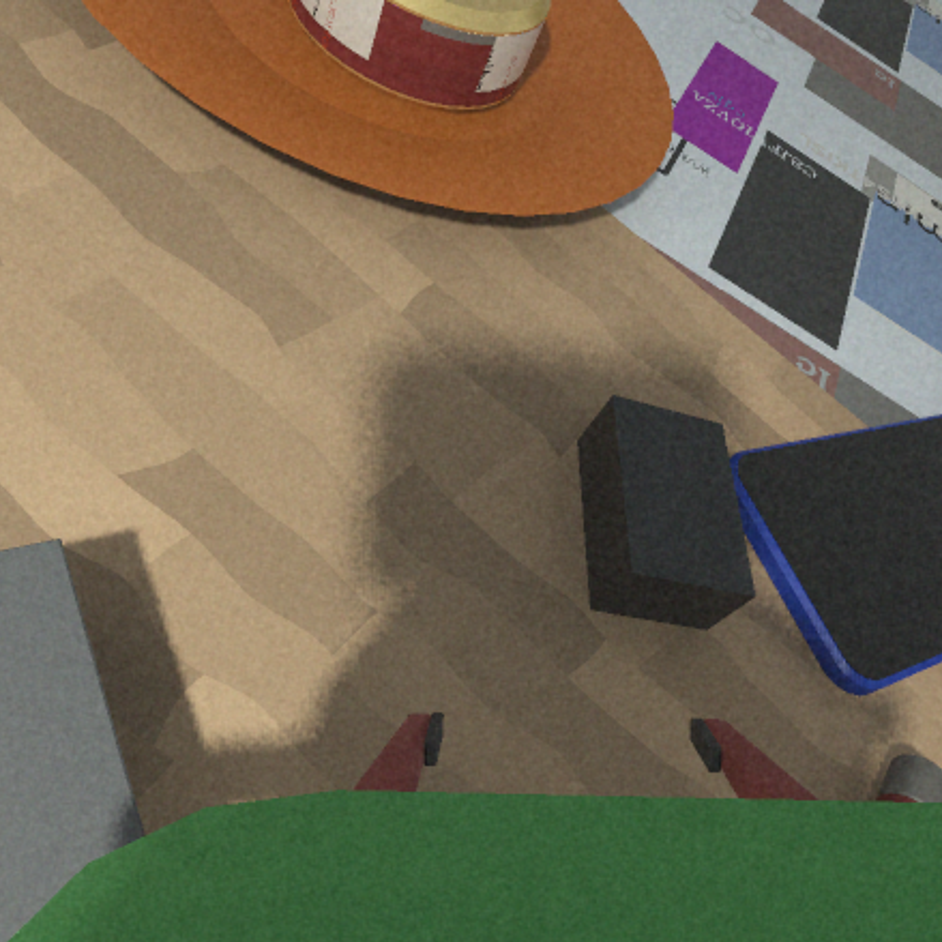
The plate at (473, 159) is positioned to the gripper's left.
The along-axis distance from the fingertips to the block at (661, 518) works out to 6.1 cm.
The fingertips would come level with the plate after a forward move of 13.4 cm.
In this image, the phone sits on the gripper's right.
Your fingertips get to pixel (722, 593) if you move the hand 4.0 cm to the right, 1.3 cm up and 5.7 cm forward.
Aiming the tool tip at the block at (661, 518) without moving forward requires 2.7 cm to the right and 3.0 cm up.
The TCP must translate sideways to align with pixel (93, 67), by 12.9 cm to the left.
